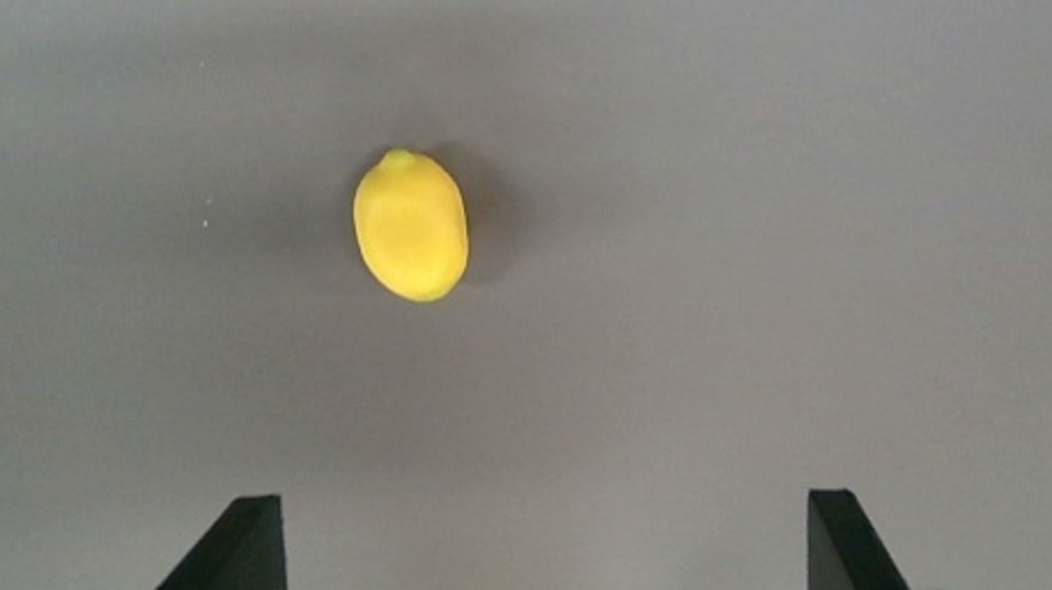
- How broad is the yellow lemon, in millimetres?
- about 60 millimeters
